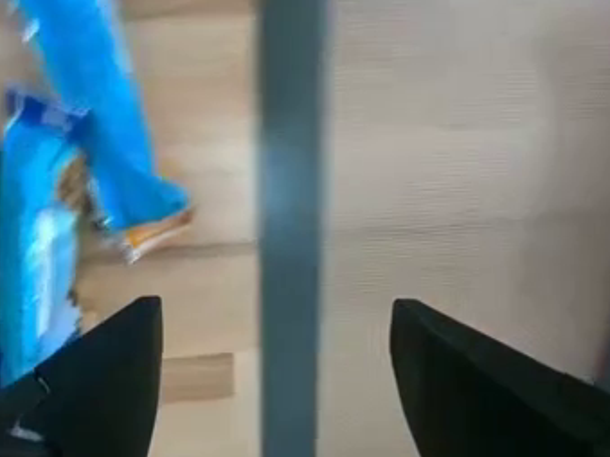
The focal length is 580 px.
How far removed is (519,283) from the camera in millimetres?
263

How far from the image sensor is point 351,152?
222mm

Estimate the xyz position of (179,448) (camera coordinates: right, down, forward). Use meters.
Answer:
(-0.055, 0.097, 0.251)

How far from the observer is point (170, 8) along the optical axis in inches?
7.37

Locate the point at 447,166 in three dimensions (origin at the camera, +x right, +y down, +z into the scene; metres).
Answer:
(0.054, -0.024, 0.234)

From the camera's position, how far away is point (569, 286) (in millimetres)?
270

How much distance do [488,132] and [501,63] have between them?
0.084 ft

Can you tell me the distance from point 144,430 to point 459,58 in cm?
18.0

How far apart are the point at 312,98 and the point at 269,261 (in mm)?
65

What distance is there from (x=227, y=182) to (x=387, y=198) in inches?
2.50

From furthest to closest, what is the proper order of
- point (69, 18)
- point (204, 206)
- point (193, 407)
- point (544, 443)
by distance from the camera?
1. point (193, 407)
2. point (204, 206)
3. point (69, 18)
4. point (544, 443)

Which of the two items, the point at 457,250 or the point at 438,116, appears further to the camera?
the point at 457,250

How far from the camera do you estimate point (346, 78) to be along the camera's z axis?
212mm

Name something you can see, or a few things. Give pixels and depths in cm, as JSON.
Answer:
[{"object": "bright blue bar", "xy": [72, 54], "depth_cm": 16.2}]

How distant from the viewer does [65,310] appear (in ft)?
0.65

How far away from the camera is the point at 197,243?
0.22 meters

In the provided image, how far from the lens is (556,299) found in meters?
0.27
